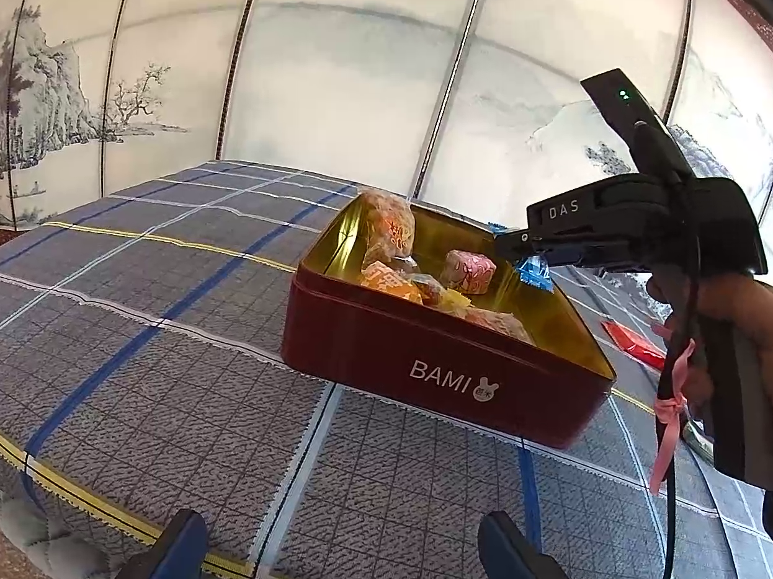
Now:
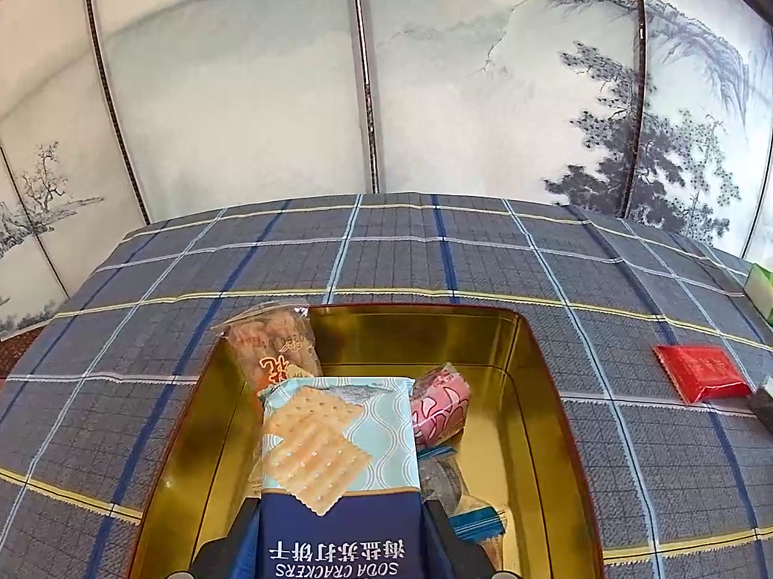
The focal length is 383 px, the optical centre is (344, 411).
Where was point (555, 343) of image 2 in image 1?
hidden
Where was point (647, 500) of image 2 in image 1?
hidden
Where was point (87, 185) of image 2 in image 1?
[179, 113]
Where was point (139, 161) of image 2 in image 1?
[235, 112]
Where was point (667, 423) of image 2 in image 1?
[607, 349]
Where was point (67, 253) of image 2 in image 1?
[124, 168]
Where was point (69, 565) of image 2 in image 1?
[196, 271]
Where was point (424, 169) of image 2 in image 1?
[455, 201]
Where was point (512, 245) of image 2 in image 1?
hidden
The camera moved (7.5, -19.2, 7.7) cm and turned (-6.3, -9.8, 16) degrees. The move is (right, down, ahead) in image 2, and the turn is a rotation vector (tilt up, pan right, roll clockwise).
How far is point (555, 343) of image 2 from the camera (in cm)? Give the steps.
Match in image 1: hidden, so can't triangulate
Depth by eye ≈ 25.4 cm
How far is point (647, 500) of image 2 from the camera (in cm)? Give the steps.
Match in image 1: hidden, so can't triangulate
Depth by eye ≈ 16.5 cm
